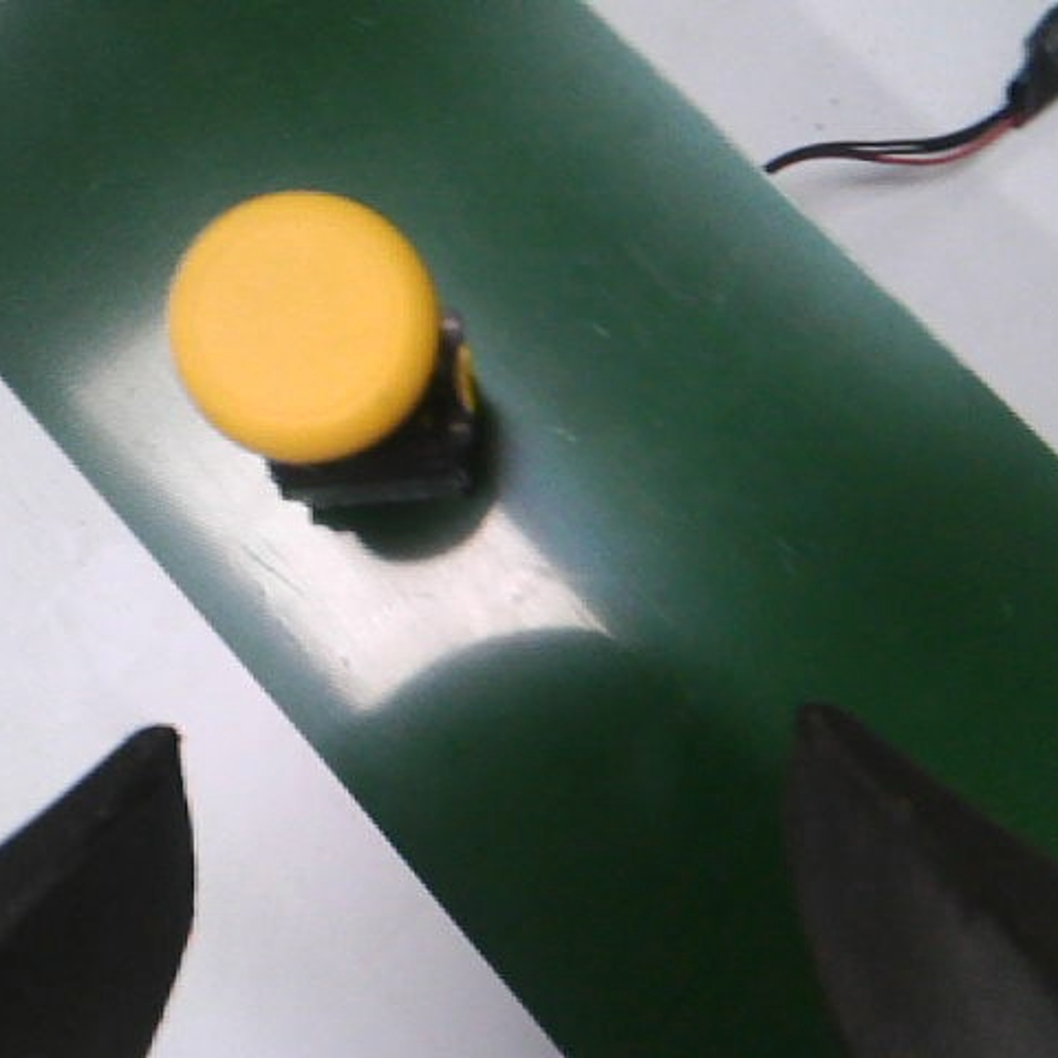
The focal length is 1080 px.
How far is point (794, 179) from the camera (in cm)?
29.3
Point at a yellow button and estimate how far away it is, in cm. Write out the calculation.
Location: (303, 303)
Edges: (305, 192), (305, 461)
Span in the image = 461 − 192 = 269 px
True span ≈ 3.6 cm
Depth = focal length × true span ÷ span in the image = 1080 × 3.6 ÷ 269 = 14.5 cm
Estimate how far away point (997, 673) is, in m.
0.208
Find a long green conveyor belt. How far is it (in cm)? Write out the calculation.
Location: (759, 505)
Edges: (253, 669), (794, 216)
Span in the image = √((794 − 253)² + (669 − 216)²) = 706 px
True span ≈ 14.3 cm
Depth = focal length × true span ÷ span in the image = 1080 × 14.3 ÷ 706 = 21.9 cm
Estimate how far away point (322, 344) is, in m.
0.141
